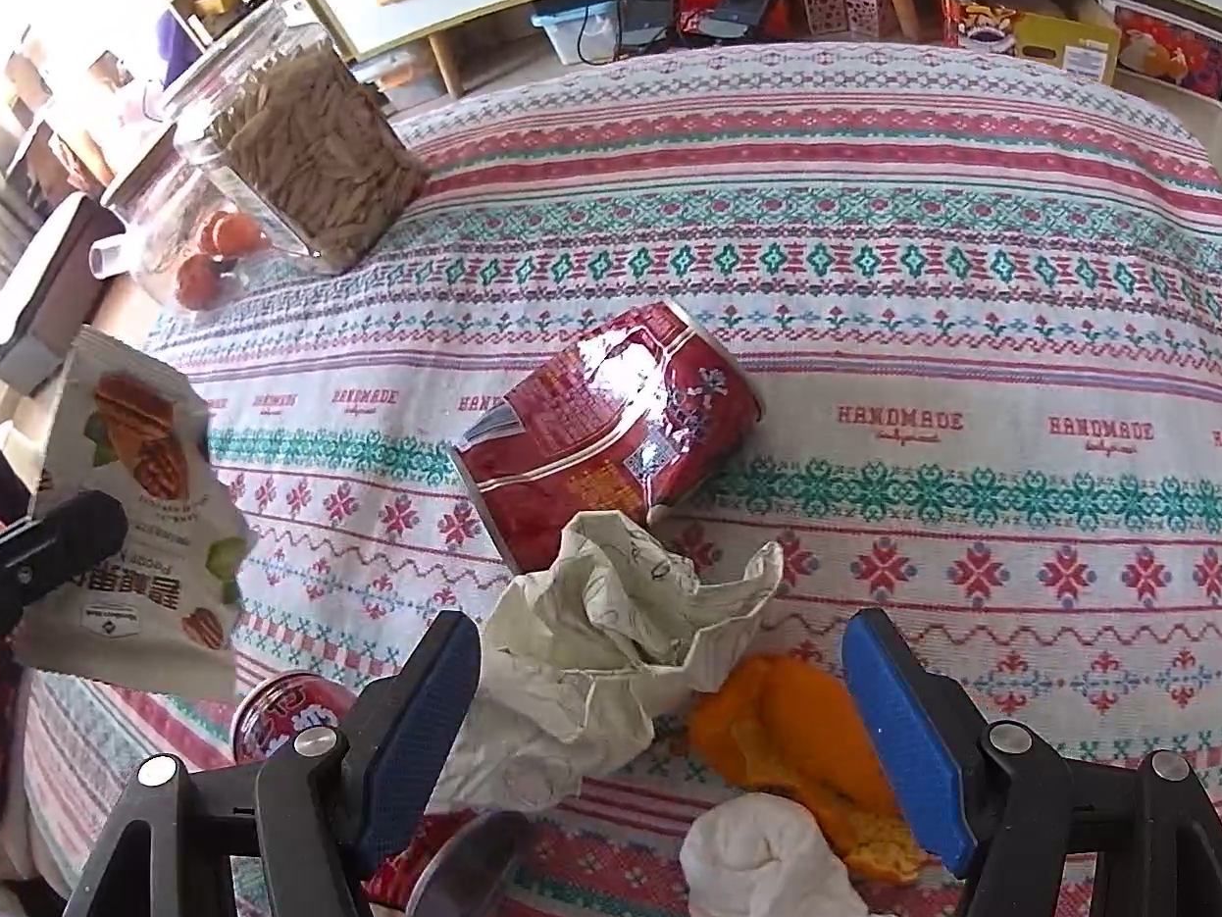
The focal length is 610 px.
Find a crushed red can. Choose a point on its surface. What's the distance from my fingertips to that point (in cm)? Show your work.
Where the fingertips would meet: pixel (668, 628), depth: about 12.9 cm
Crushed red can: pixel (639, 411), depth: about 16.3 cm
Forward = object depth - fingertip depth = 16.3 - 12.9 = 3.4 cm
Right of the fingertips: about -0.7 cm
Down from the fingertips: about -5.0 cm
Distance = sqrt(forward^2 + right^2 + down^2) = sqrt(3.4^2 + (-0.7)^2 + (-5.0)^2) = 6.1 cm
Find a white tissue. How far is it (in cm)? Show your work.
Location: (601, 640)
Opposite edges: (510, 585), (652, 725)
Apparent span = sqrt((652 - 510)^2 + (725 - 585)^2) = 199 px
Physical span: about 4.6 cm
Distance = focal length * physical span / apparent span = 610 * 4.6 / 199 = 14.1 cm
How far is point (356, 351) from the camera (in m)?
0.25
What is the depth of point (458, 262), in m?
0.26
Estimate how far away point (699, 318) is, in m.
0.21
